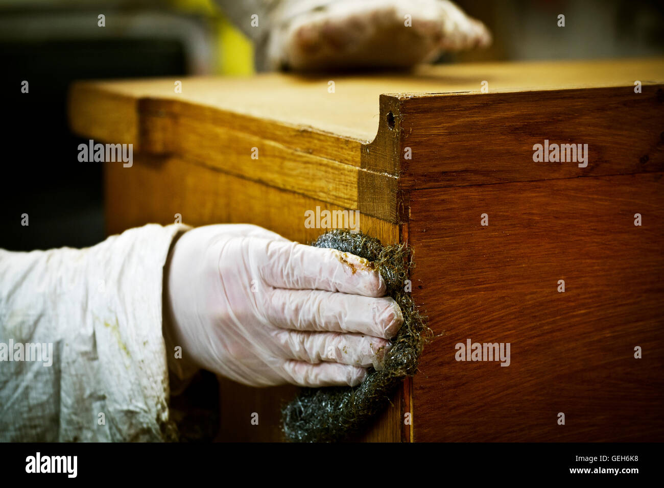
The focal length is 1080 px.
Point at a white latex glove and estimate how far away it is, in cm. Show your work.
Location: (274, 310)
Endpoints: (166, 288), (395, 332)
Apparent size = √((395 − 166)² + (332 − 288)²) = 233 px
Actual size ≈ 15.0 cm
Depth = focal length × actual size / apparent size = 1080 × 15.0 / 233 = 69.5 cm
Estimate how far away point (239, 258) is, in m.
0.70
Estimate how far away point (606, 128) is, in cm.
68.7
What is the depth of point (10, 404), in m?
0.80
